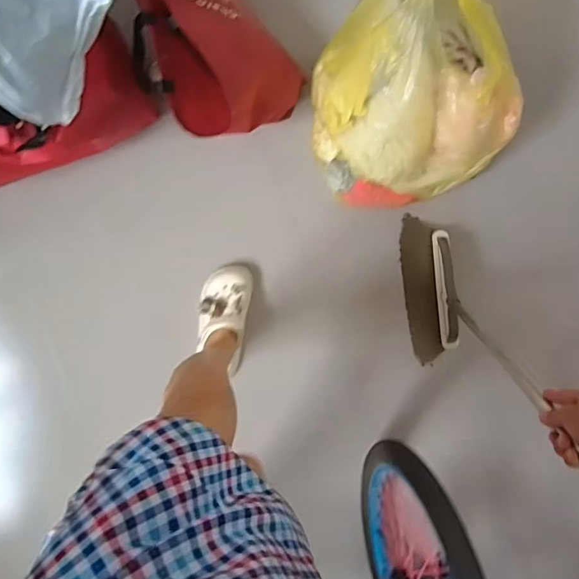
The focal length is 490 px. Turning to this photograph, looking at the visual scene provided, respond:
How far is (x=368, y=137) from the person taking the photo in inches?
39.34

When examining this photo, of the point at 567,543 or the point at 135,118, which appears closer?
the point at 135,118

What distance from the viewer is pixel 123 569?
18.93 inches

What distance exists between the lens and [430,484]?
881 millimetres

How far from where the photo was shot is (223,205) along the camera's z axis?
1.241 metres

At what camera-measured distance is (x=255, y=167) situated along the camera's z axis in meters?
1.212

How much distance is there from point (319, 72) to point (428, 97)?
252mm

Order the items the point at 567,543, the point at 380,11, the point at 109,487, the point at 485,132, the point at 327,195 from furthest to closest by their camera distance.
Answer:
1. the point at 567,543
2. the point at 327,195
3. the point at 485,132
4. the point at 380,11
5. the point at 109,487

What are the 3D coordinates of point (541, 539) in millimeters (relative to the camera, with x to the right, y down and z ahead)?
(747, 719, 1491)

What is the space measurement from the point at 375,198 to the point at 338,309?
34.9 cm

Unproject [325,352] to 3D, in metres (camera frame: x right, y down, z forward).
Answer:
(0.102, 0.153, 1.316)

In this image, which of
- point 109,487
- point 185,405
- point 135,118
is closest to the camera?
point 109,487

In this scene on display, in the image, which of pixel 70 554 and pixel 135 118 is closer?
pixel 70 554

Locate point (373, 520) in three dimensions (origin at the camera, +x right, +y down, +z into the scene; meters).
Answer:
(0.200, 0.512, 1.192)

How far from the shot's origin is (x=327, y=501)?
1265mm

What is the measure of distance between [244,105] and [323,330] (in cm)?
64.3

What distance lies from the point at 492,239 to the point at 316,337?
1.696 ft

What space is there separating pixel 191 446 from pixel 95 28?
64.3 centimetres

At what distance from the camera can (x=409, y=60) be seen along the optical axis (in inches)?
32.89

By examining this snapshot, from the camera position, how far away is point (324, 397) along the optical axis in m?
1.309

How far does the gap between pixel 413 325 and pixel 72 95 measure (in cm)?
88.4

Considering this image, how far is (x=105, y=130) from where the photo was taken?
996 mm

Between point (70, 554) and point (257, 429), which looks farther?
point (257, 429)
